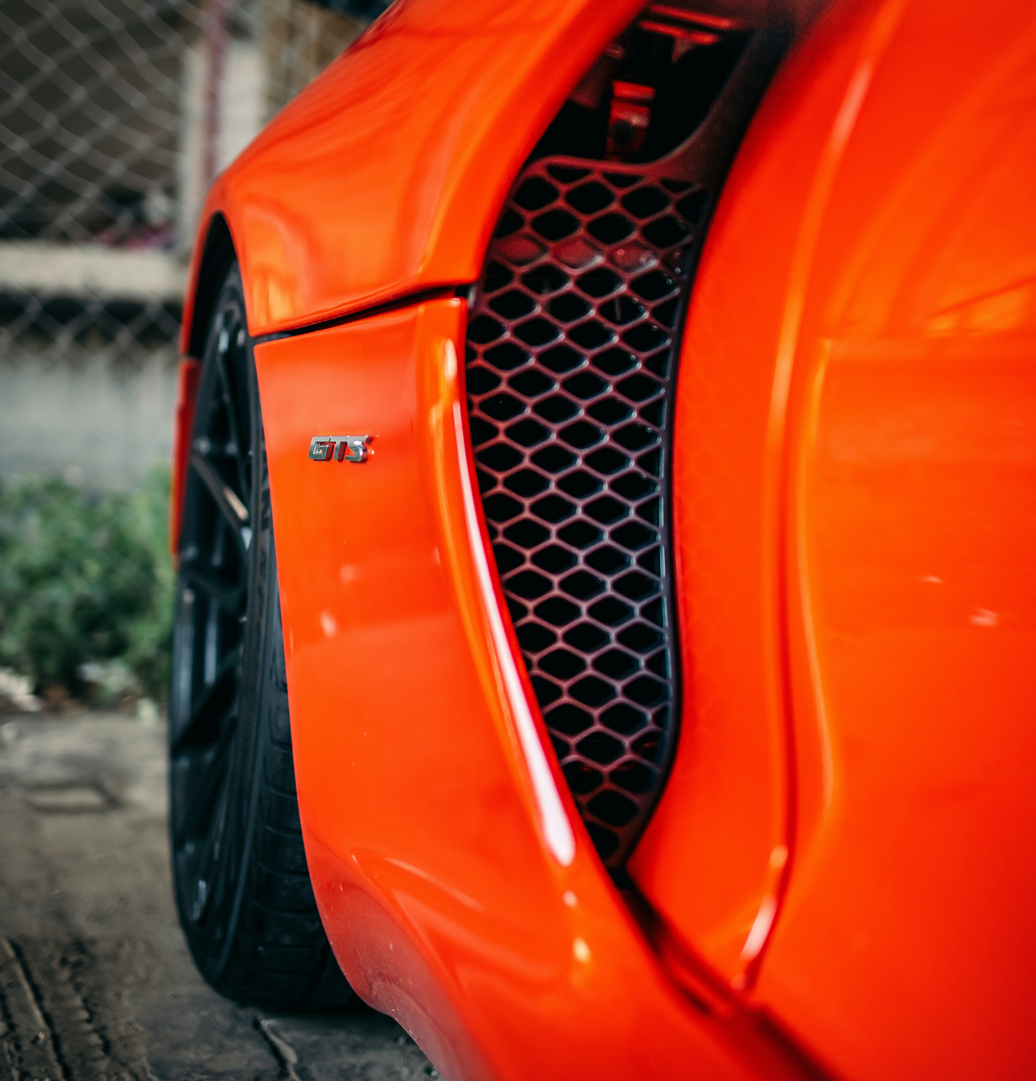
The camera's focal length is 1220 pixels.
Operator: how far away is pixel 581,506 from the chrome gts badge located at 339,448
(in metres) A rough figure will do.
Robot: 0.19
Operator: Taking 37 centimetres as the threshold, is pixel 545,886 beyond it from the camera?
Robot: yes
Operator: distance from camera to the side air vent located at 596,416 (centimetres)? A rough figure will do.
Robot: 92
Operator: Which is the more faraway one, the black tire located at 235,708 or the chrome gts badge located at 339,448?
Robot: black tire
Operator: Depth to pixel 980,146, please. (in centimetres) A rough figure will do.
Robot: 76
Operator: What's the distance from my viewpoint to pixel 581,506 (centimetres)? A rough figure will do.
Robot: 91
